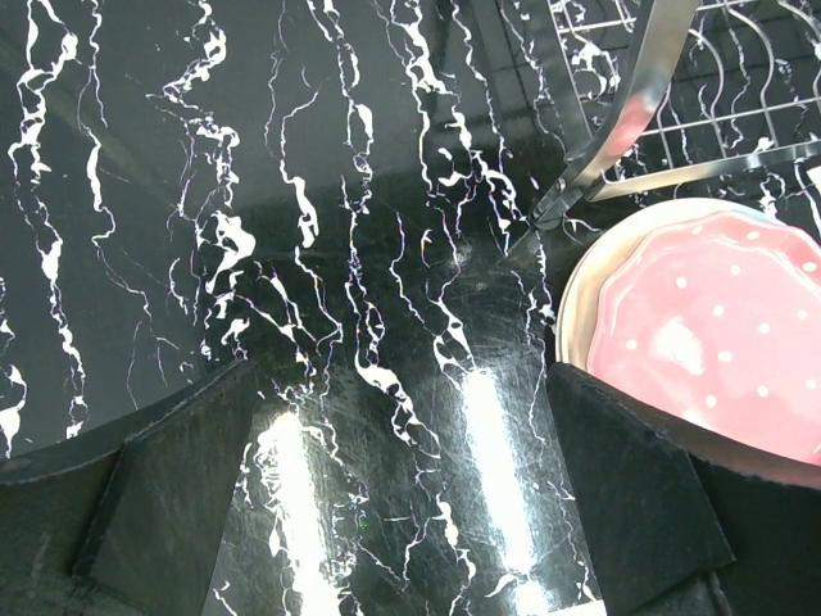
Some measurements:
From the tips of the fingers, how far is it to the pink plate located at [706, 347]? The pink plate located at [706, 347] is 26.4cm away.
